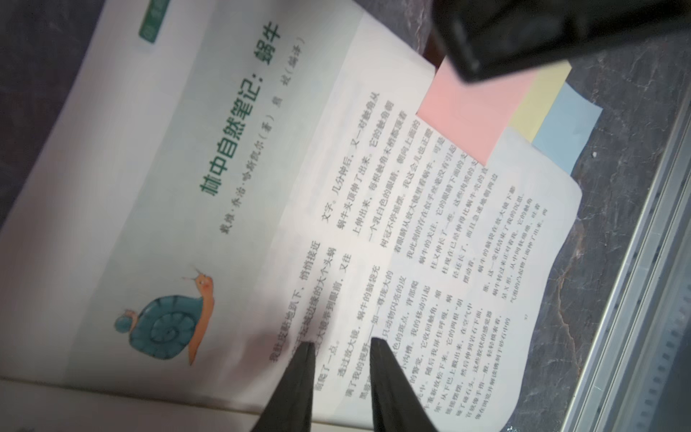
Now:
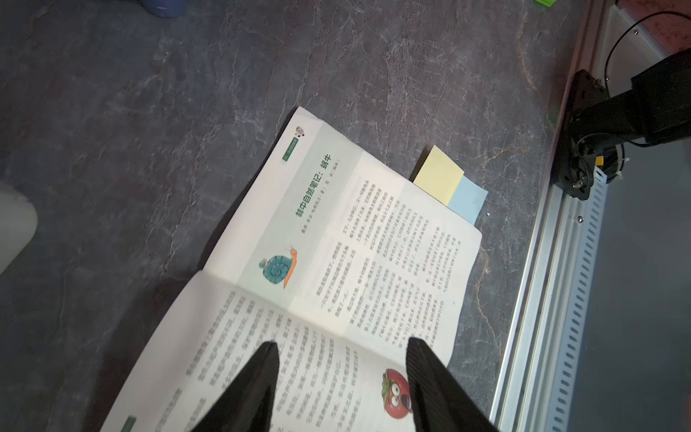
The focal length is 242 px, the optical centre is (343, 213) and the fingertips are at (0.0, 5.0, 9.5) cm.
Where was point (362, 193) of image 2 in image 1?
[365, 124]
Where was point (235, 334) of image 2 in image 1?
out of view
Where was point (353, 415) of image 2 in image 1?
out of view
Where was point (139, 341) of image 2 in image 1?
out of view
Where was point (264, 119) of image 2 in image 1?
out of view
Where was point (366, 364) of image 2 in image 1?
out of view
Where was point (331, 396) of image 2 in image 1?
out of view
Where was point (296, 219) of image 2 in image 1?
[203, 201]
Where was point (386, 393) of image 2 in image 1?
out of view
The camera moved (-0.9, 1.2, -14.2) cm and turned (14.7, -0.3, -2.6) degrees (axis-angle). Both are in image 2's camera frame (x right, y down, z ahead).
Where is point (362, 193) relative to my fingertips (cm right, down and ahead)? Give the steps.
Match in image 1: (365, 124)
Lens distortion: small
Without the rotation = (365, 124) rotated by (-14.7, 0.3, 2.6) degrees = (367, 191)
Parallax in x = 367 - 362 = 5 px, too small to triangulate
Estimated depth ≈ 26.3 cm
Right of the camera = (x - centre x) × depth / focal length = (362 - 343) × 26.3 / 242 = 2.1 cm
Down from the camera = (y - centre y) × depth / focal length = (193 - 213) × 26.3 / 242 = -2.2 cm
From the fingertips = (right, down, depth) - fingertips = (2.1, -2.2, 26.3) - (0.0, 5.0, 9.5) = (2.1, -7.2, 16.8) cm
Between the fingers? no
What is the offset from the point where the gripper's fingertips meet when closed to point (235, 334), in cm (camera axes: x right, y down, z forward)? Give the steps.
Match in image 1: out of view, so can't triangulate
Estimated depth ≈ 19.4 cm
Right of the camera ≈ -8.6 cm
Down from the camera ≈ 9.1 cm
From the fingertips = (right, down, depth) - fingertips = (-8.6, 9.1, 19.4) - (0.0, 5.0, 9.5) = (-8.6, 4.1, 9.9) cm
Between the fingers? no
